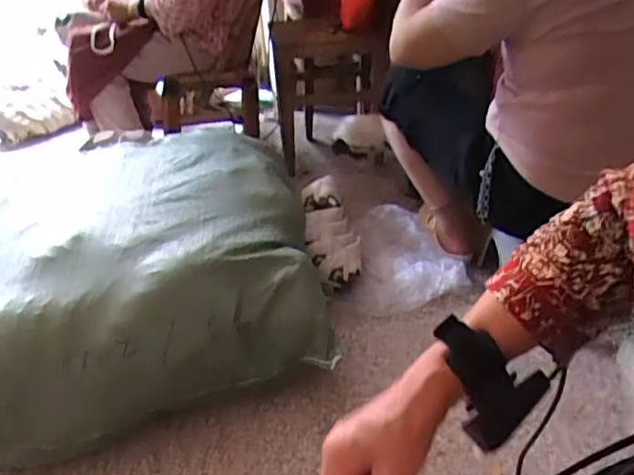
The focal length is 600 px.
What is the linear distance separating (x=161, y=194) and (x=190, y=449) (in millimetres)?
519

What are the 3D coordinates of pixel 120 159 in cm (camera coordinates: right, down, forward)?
(-47.0, -18.6, 143.9)

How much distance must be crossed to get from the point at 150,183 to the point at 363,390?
2.071ft

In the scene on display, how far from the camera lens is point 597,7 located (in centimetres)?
87.8

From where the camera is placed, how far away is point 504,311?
426 mm

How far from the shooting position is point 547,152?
3.596 feet

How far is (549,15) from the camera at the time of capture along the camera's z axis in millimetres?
897

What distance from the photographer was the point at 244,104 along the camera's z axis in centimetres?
253.1

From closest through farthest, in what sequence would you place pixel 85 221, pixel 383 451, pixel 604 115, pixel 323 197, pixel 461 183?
pixel 383 451, pixel 604 115, pixel 85 221, pixel 461 183, pixel 323 197

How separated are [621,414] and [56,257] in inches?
41.08

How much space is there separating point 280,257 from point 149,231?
0.826ft

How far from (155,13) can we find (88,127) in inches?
18.64

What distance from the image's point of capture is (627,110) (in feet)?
3.307

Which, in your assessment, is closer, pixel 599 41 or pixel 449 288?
pixel 599 41

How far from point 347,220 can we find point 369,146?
0.280 metres

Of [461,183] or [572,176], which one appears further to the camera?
[461,183]

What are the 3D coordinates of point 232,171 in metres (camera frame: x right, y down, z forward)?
(-0.192, -0.151, 1.365)

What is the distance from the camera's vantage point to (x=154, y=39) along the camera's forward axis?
7.128ft

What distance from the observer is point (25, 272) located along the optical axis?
1054 mm

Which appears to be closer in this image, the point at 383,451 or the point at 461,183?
the point at 383,451

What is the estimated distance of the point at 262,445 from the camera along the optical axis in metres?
1.075

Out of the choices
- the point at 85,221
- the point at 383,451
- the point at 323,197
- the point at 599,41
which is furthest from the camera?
the point at 323,197

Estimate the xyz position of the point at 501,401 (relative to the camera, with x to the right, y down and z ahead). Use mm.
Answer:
(136, 121, 436)
